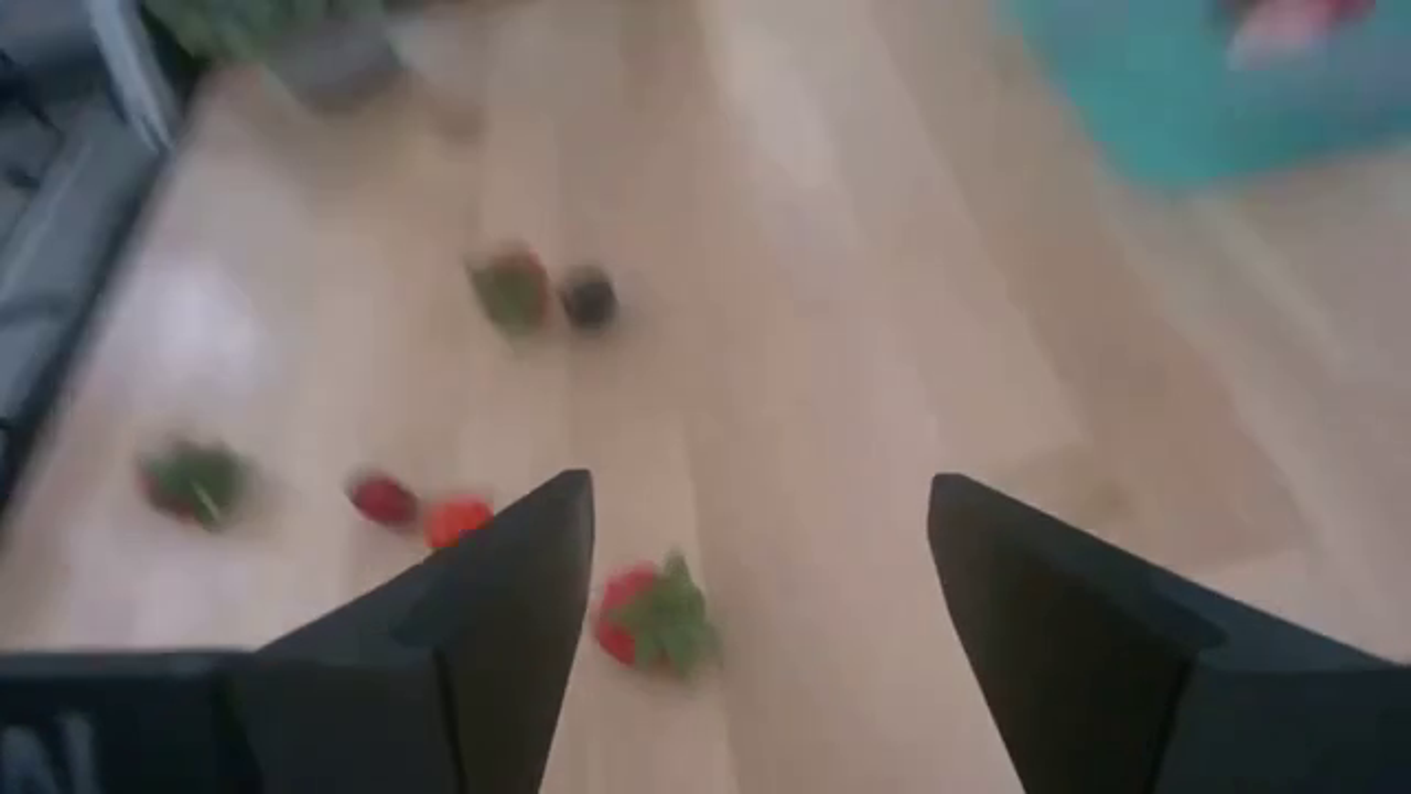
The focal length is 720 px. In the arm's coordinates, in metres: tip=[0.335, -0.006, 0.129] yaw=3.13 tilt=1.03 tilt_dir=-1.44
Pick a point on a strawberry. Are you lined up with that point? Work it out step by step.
Strawberry: at (651, 618)
Going straight down, the gripper lands at: (836, 724)
Error right in the image: about -0.051 m
Error up in the image: about 0.026 m
Image right, in the arm's axes = (cos(yaw), sin(yaw)) = (cos(3.13), sin(3.13)) = (-1.000, 0.012)
Image up, in the arm's axes = (-sin(yaw), cos(yaw)) = (-0.012, -1.000)
Move = error right * image right + error up * image up = -0.051 * (-1.000, 0.012) + 0.026 * (-0.012, -1.000) = (0.051, -0.027) m
Goal = tip + move = (0.335, -0.006) + (0.051, -0.027) = (0.386, -0.033) m
Length of the move = sqrt(0.051^2 + (-0.027)^2) = 0.058 m
Lined up (within 0.02 m)? 0.058 >= 0.02, so no
